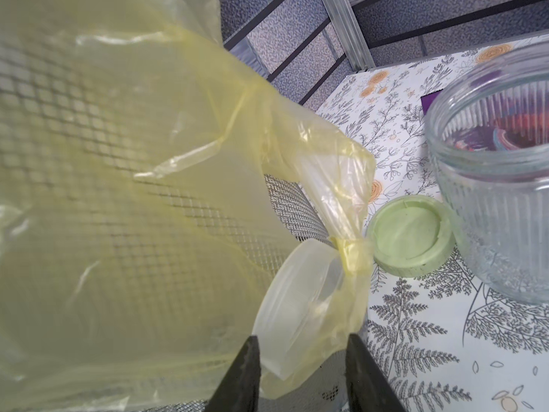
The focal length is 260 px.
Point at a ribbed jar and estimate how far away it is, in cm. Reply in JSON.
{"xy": [537, 194], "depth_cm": 10.6}
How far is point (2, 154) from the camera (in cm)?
5.9
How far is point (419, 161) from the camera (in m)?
0.31
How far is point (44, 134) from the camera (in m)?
0.06
